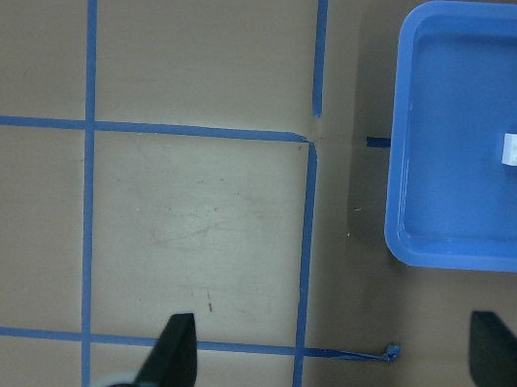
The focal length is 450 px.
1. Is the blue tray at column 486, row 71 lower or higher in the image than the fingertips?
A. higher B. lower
A
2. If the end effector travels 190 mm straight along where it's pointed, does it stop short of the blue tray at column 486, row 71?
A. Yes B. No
A
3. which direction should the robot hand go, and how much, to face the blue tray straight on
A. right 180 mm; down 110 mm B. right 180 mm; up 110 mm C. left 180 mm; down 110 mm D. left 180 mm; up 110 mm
B
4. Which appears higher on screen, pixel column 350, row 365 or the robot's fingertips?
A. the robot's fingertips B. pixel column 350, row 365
A
